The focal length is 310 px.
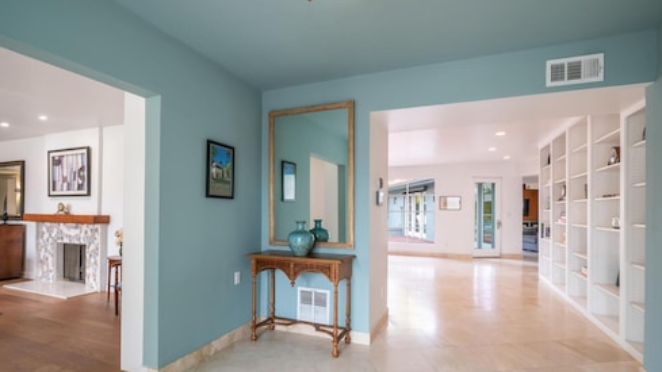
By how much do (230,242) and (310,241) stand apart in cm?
76

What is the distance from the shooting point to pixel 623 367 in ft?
7.77

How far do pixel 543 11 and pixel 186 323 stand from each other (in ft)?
11.0

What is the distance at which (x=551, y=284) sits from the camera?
4.90 m

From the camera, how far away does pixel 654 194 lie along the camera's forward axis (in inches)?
81.9

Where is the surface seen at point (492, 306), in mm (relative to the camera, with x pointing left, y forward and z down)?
(-2144, 3976, 1608)

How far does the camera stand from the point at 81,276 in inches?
212

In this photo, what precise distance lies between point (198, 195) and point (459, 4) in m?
2.33

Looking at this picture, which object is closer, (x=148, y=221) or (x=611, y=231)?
(x=148, y=221)

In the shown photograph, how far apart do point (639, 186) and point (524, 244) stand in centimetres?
864

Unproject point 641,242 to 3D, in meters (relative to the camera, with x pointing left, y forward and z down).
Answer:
(-2.92, 2.82, 0.54)

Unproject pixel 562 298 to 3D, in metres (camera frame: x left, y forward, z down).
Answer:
(-3.37, 4.33, 1.64)

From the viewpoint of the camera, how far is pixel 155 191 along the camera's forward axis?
2273 millimetres

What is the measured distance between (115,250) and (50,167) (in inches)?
74.9

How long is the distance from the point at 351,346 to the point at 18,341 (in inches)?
122

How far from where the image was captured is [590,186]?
3609 millimetres

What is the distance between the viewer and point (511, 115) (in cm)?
297

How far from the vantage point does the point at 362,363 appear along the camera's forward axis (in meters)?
2.48

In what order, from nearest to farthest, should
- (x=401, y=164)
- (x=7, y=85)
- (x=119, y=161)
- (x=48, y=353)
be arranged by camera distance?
1. (x=48, y=353)
2. (x=7, y=85)
3. (x=119, y=161)
4. (x=401, y=164)

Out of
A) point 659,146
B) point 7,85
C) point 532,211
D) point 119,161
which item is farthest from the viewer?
point 532,211

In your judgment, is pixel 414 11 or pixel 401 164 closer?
pixel 414 11

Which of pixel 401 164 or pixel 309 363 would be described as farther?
pixel 401 164

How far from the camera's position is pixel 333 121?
3125 millimetres
